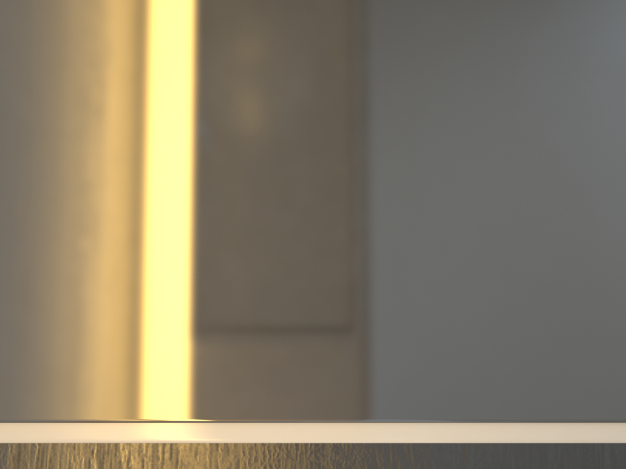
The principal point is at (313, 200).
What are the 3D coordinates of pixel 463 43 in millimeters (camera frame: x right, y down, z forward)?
(70, -73, 251)

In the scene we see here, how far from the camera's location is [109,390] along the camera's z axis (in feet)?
0.79

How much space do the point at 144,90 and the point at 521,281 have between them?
19 cm

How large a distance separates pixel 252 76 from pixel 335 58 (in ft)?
0.13

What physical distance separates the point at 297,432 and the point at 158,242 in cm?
11

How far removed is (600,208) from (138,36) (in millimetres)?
227

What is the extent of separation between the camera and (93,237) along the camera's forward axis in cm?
25

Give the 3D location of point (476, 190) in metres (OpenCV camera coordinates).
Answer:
(0.07, 0.00, 0.25)

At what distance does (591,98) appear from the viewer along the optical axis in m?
0.25

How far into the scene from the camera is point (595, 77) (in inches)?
9.9

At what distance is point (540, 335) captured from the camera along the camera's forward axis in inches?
9.6

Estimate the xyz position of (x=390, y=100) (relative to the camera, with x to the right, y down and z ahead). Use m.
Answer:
(0.04, -0.05, 0.25)

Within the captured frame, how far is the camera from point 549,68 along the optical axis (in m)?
0.25

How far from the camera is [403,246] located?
0.80 ft

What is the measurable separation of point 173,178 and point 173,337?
7 centimetres

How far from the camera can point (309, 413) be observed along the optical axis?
241mm

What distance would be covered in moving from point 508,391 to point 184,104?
0.64 feet

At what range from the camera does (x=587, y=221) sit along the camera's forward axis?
246 mm
